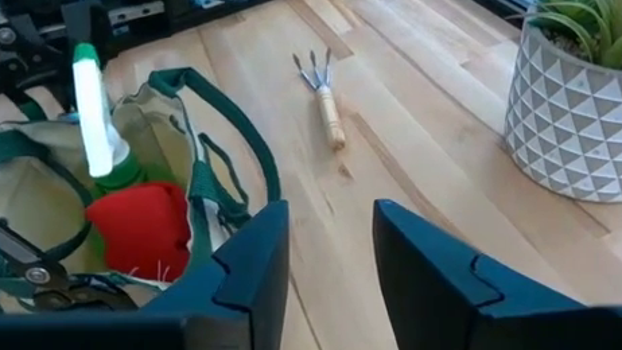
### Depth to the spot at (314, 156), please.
~426 mm

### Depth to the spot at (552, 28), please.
~298 mm

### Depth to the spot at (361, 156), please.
~417 mm

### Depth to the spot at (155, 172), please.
~279 mm

